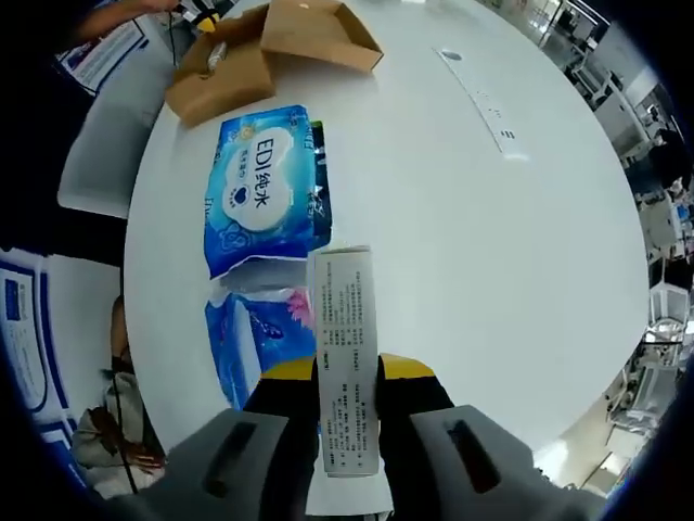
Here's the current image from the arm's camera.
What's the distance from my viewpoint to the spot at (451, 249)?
21 cm
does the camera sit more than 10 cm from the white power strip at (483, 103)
yes
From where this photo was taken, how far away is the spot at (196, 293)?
21 cm
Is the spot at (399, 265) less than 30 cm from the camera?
yes
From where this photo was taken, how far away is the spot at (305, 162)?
19 cm
